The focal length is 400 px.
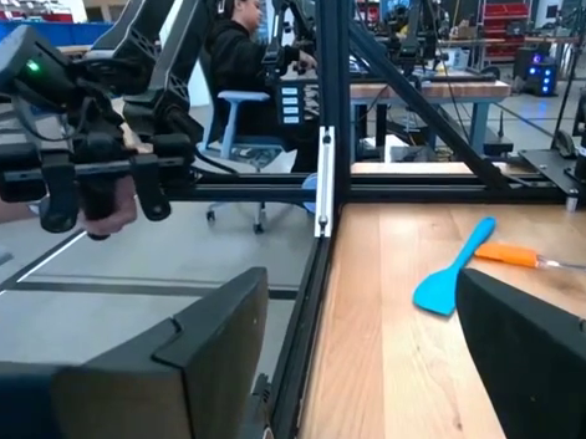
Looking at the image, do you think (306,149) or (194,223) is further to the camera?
(194,223)

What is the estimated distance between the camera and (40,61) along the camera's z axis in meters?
0.334

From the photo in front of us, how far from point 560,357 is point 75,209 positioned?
357 mm

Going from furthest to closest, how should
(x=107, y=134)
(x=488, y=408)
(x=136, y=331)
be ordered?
1. (x=136, y=331)
2. (x=107, y=134)
3. (x=488, y=408)

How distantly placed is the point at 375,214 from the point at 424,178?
0.376 ft

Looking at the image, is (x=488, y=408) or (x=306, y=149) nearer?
(x=488, y=408)

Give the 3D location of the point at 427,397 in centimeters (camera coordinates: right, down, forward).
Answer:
(8.9, 11.8, 26.1)

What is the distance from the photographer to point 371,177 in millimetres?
601

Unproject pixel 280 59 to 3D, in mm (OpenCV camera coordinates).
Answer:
(-54, -730, 1840)

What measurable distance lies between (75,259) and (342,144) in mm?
2098

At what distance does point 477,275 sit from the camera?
0.314 ft

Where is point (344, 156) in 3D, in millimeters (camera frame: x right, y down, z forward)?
(70, -86, 544)

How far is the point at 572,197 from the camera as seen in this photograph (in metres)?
0.489

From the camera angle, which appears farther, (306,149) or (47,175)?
(306,149)

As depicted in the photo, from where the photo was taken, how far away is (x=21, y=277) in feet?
6.867

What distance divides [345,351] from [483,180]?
1.122 feet

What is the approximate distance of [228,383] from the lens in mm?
78

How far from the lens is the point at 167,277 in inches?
78.68

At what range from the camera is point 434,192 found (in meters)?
0.544

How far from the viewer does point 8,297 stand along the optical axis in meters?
1.938

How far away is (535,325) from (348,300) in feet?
0.987

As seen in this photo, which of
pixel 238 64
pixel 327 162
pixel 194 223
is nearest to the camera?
pixel 327 162

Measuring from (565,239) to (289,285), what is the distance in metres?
1.495
